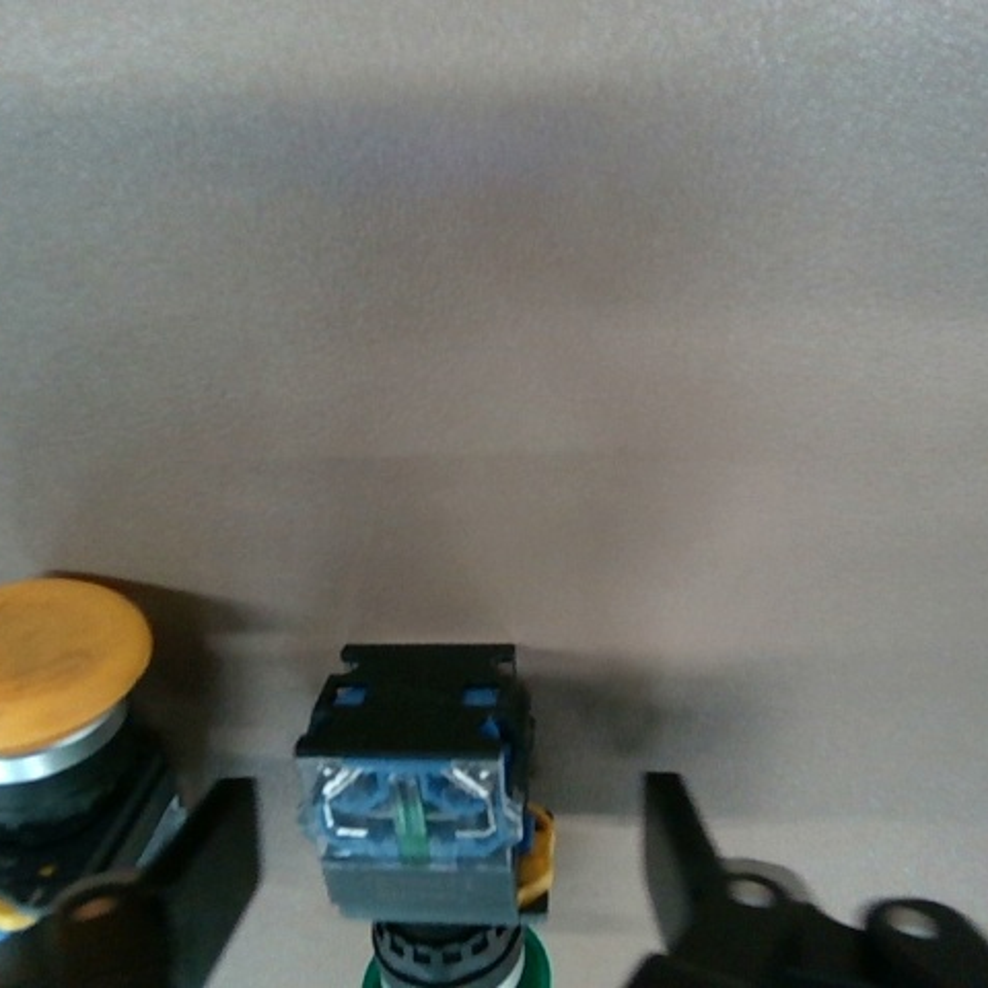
Which appears later when sweeping across the photo from right to left, the orange-yellow button at (15, 663) or the green button at (412, 793)?
the orange-yellow button
Would the orange-yellow button at (15, 663) sit on the right once the photo is rotated through 180 degrees?
yes
